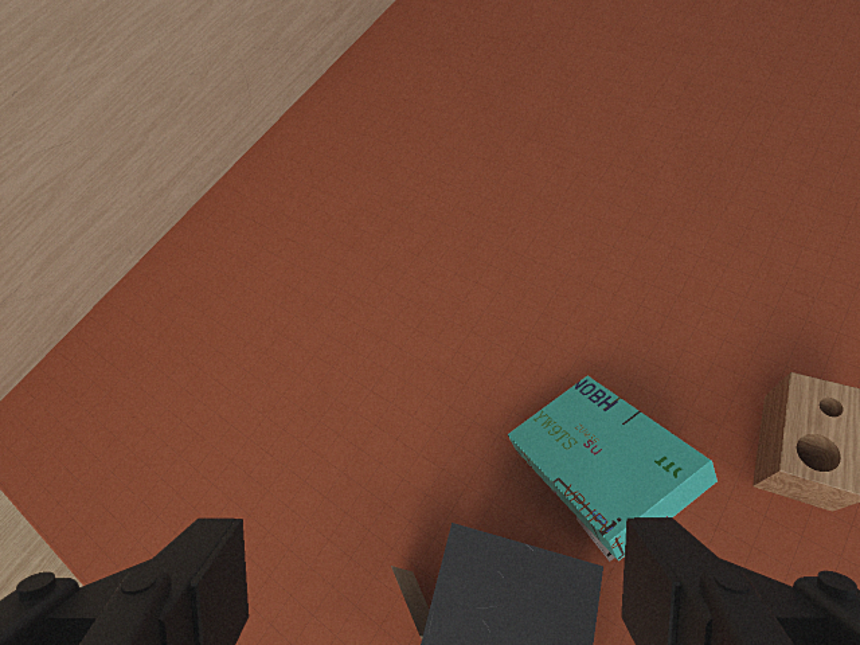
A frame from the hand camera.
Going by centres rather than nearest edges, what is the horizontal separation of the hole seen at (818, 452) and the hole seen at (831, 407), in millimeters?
about 32 millimeters
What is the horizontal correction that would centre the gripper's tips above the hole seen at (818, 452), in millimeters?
about 208 millimeters
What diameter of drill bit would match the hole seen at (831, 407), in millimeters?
about 13 millimeters
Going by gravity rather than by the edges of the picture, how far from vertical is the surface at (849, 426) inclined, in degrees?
about 90°
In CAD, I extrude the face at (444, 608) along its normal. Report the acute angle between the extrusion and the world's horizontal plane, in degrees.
about 90°
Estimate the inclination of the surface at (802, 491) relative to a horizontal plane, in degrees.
about 90°
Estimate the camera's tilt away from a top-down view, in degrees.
about 31°
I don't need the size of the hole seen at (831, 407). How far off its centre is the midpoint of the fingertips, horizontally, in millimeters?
about 235 millimeters
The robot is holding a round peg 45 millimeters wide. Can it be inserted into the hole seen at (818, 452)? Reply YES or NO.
NO
